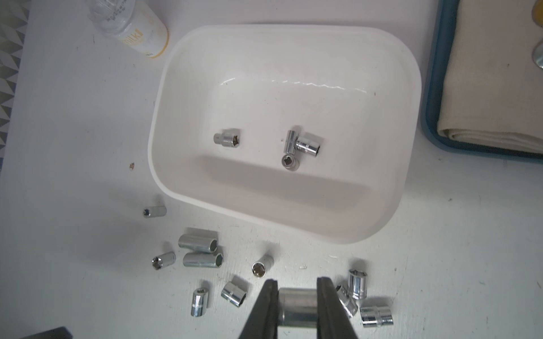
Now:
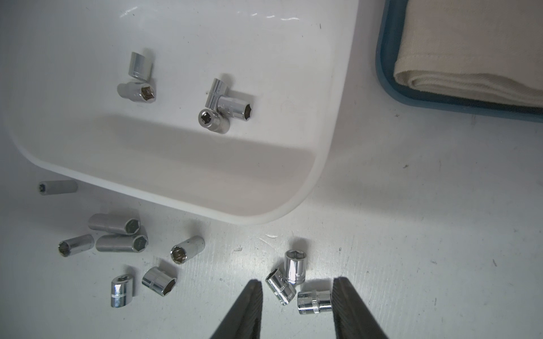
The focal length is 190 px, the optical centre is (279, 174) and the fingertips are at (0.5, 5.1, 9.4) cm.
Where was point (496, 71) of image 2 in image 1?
[522, 131]
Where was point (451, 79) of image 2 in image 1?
[485, 135]
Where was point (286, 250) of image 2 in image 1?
[346, 269]
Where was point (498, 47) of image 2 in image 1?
[521, 113]
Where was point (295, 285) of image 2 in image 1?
[357, 300]
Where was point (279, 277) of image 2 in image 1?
[343, 293]
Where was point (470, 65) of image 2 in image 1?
[501, 126]
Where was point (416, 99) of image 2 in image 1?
[456, 148]
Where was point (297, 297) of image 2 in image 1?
[360, 311]
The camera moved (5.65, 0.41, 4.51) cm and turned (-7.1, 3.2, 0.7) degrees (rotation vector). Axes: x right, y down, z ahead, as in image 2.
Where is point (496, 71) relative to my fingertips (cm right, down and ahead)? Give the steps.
Match in image 1: (522, 131)
Lens distortion: small
Without the rotation = (522, 131) rotated by (7.1, -3.2, -0.7) degrees = (503, 106)
Parallax in y = 106 - 71 = 35 px
Pixels from centre = 106 - 174 = -68 px
Depth = (focal length * move down - pixels from centre * move ahead) / parallax = (190 * 0.41 - (-68) * 4.51) / 35 = (77.9 - (-306.68)) / 35 = 384.58 / 35 = 11.0 cm
Right of the camera ~ 12.6 cm
Down from the camera ~ -5.7 cm
From the fingertips = (right, down, depth) - fingertips = (12.6, -5.7, 11.0) - (0.5, 5.1, 9.4) = (12.1, -10.8, 1.6) cm
Between the fingers? no
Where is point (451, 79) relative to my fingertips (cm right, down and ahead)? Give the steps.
Match in image 1: (485, 135)
Lens distortion: small
Without the rotation = (485, 135) rotated by (7.1, -3.2, -0.7) degrees = (469, 110)
Parallax in y = 110 - 79 = 31 px
Pixels from centre = 110 - 174 = -64 px
Depth = (focal length * move down - pixels from centre * move ahead) / parallax = (190 * 0.41 - (-64) * 4.51) / 31 = (77.9 - (-288.64)) / 31 = 366.54 / 31 = 11.8 cm
Right of the camera ~ 10.7 cm
Down from the camera ~ -5.6 cm
From the fingertips = (right, down, depth) - fingertips = (10.7, -5.6, 11.8) - (0.5, 5.1, 9.4) = (10.2, -10.7, 2.4) cm
Between the fingers? no
